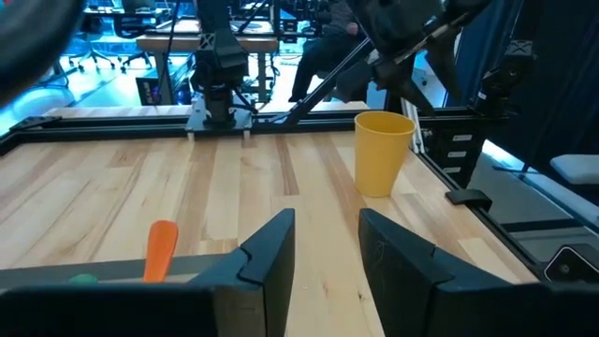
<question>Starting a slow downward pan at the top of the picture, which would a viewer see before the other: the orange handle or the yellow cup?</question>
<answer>the yellow cup</answer>
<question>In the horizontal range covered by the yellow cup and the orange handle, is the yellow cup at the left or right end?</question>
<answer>right</answer>
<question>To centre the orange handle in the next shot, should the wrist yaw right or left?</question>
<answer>left</answer>
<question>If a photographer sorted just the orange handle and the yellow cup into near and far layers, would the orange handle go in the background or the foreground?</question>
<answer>the foreground</answer>
